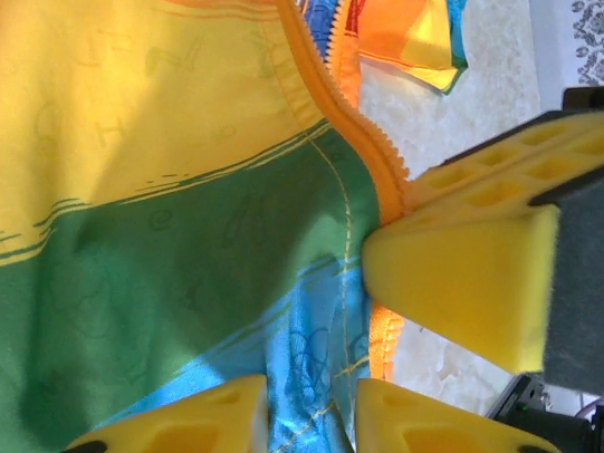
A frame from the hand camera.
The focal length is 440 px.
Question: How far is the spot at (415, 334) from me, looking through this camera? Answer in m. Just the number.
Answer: 0.297

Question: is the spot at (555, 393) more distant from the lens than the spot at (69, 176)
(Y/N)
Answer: Y

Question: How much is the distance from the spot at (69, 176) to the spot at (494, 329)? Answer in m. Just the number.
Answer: 0.107

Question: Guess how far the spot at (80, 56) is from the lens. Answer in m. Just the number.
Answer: 0.117

